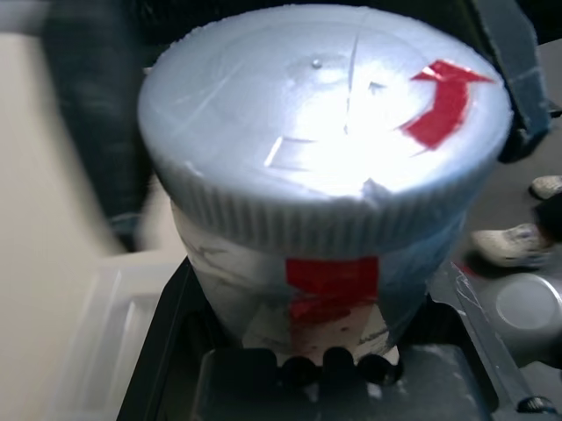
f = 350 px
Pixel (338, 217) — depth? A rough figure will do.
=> 2 inches
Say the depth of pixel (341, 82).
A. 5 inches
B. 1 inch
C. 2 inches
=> C. 2 inches
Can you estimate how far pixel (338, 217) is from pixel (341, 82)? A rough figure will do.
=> 1 inch
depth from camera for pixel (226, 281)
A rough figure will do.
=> 3 inches
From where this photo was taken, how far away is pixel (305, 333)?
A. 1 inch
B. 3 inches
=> B. 3 inches
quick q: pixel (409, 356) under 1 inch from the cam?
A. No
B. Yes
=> A. No
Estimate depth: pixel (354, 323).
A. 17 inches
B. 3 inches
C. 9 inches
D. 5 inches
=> B. 3 inches
